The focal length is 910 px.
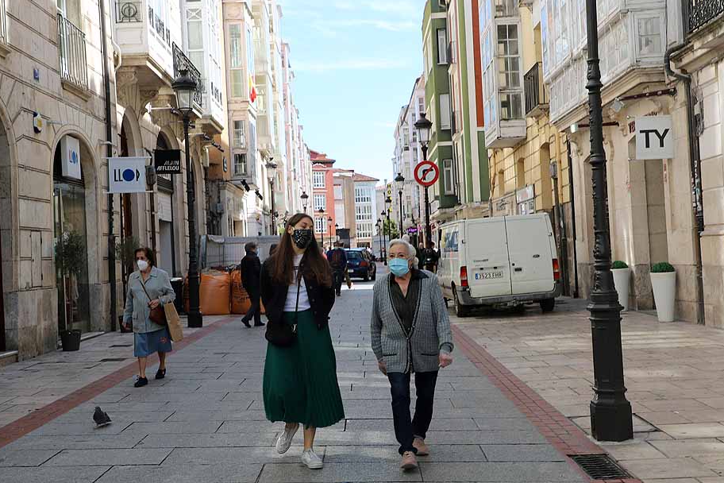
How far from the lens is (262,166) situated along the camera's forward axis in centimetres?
5756

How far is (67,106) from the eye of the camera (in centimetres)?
1683

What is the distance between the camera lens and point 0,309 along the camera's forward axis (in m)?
14.0

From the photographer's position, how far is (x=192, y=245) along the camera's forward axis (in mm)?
20888

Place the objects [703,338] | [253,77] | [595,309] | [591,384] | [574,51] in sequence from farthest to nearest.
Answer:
1. [253,77]
2. [574,51]
3. [703,338]
4. [591,384]
5. [595,309]

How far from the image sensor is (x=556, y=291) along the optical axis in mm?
19639

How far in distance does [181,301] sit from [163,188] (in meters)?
3.96

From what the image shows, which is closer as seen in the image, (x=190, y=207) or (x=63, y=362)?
(x=63, y=362)

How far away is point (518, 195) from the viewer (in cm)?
3182

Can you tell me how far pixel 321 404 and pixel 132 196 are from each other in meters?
16.3

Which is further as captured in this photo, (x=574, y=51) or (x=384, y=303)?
(x=574, y=51)

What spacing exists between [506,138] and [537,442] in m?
23.9

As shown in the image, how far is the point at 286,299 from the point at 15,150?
30.0ft

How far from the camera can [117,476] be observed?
6272 mm

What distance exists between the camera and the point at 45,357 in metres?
14.4

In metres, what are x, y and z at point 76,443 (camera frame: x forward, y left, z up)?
(7.49, 2.38, -1.68)

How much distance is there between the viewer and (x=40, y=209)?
15109mm

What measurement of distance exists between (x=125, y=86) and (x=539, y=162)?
12935 millimetres

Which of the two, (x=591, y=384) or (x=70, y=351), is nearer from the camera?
(x=591, y=384)

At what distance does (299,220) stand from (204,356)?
25.4 ft

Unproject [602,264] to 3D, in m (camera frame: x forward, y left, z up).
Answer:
(7.35, -1.93, -0.19)

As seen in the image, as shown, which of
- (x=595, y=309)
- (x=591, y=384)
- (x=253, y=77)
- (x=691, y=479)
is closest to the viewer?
(x=691, y=479)

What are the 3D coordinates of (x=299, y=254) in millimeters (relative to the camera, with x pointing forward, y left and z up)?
(6706, 461, -97)
